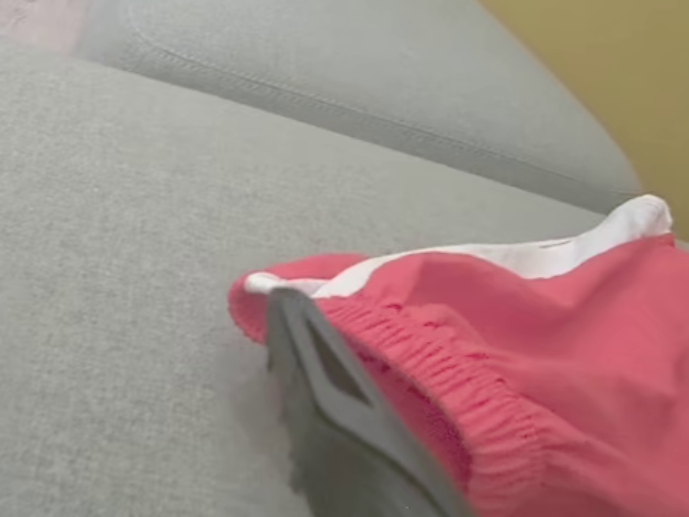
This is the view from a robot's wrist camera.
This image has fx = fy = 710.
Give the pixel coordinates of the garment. column 614, row 409
